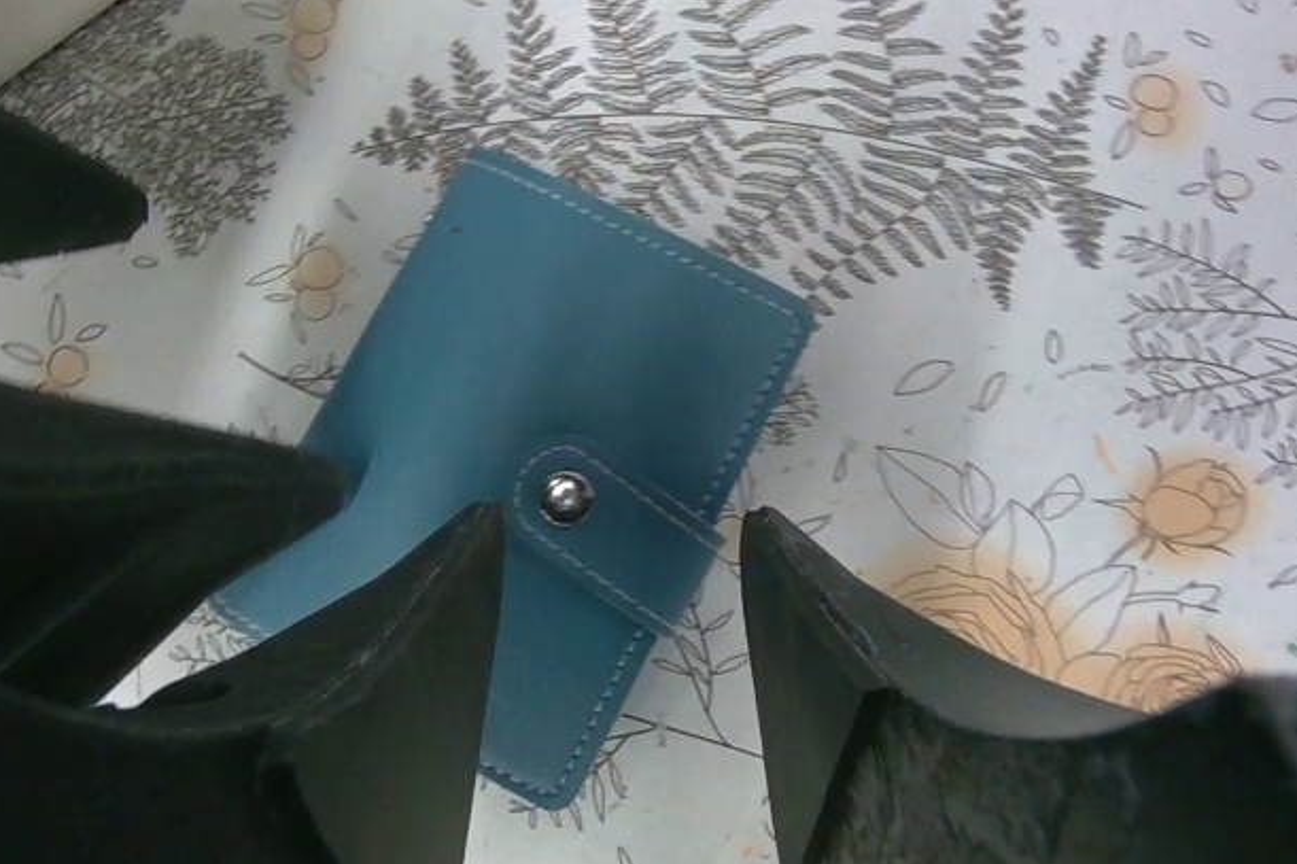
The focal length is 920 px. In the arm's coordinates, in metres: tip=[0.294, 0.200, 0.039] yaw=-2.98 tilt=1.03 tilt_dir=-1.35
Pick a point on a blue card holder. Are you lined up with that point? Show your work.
Blue card holder: pixel (574, 353)
Where the gripper would land if lowered straight down: (628, 531)
Gap right in the picture ≈ -0.010 m
Gap up in the picture ≈ 0.032 m
Picture right, in the arm's axes = (cos(yaw), sin(yaw)) = (cos(-2.98), sin(-2.98)) = (-0.987, -0.161)
Picture up, in the arm's axes = (-sin(yaw), cos(yaw)) = (0.161, -0.987)
Move = gap right × picture right + gap up × picture up = -0.010 × (-0.987, -0.161) + 0.032 × (0.161, -0.987) = (0.015, -0.030) m
New position = tip + move = (0.294, 0.200) + (0.015, -0.030) = (0.309, 0.170) m
Distance to move = √(0.015² + (-0.030)²) = 0.034 m
Lined up (within 0.02 m)? 0.034 ≥ 0.02, so no
